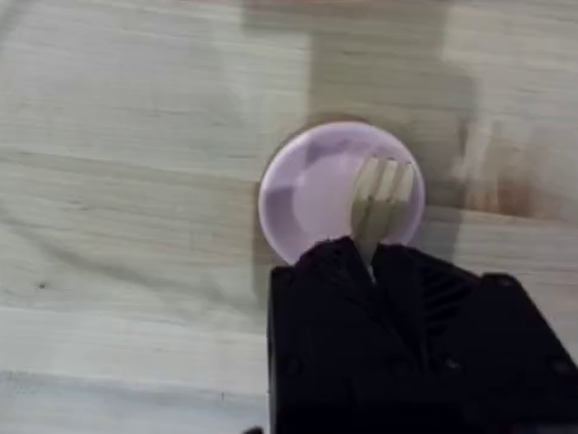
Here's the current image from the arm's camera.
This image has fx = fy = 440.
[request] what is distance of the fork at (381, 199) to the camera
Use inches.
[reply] 8.1 in
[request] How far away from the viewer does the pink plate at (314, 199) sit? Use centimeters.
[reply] 21.5 cm
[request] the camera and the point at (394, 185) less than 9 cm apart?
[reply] no
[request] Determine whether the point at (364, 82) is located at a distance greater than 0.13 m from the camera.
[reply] yes
